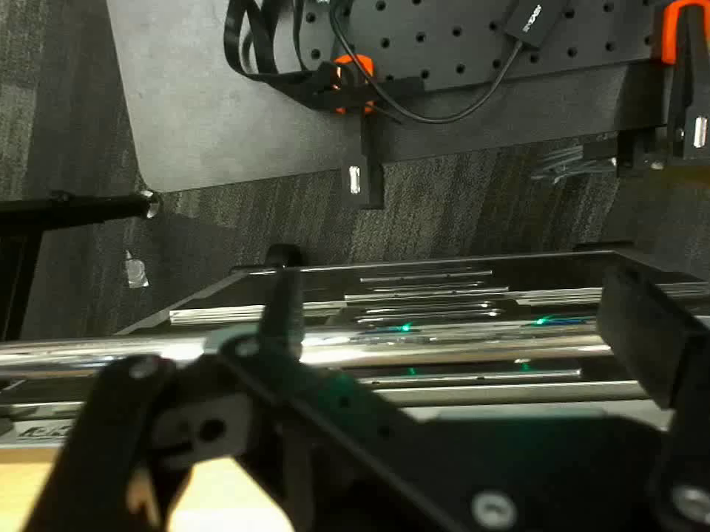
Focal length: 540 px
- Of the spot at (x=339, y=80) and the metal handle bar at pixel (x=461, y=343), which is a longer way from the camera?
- Farther: the spot at (x=339, y=80)
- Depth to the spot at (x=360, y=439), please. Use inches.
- Looks like 3.2 inches.
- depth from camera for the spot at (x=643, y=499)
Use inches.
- Close to 2.8 inches.
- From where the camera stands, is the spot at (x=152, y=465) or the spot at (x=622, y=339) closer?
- That's the spot at (x=152, y=465).
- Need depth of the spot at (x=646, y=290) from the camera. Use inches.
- The spot at (x=646, y=290) sits about 5.5 inches away.
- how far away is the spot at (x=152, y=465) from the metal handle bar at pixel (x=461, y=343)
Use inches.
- Roughly 9.5 inches.
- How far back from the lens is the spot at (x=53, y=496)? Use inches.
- 3.0 inches, roughly.
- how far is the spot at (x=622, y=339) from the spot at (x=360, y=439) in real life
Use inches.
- Just about 3.8 inches.
